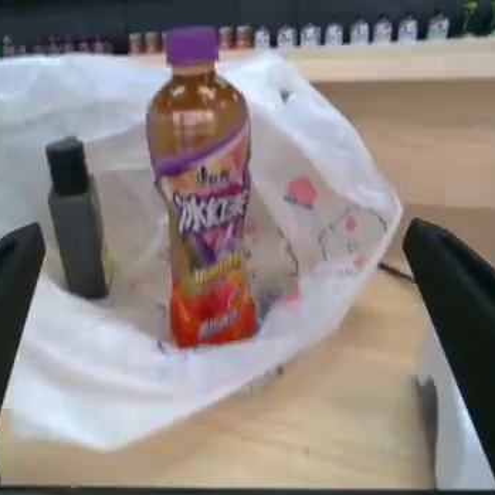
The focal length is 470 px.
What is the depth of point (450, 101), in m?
0.451
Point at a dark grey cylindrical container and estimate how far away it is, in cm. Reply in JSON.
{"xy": [75, 220], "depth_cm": 33.4}
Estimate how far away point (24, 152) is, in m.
0.323
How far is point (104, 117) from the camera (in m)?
0.337
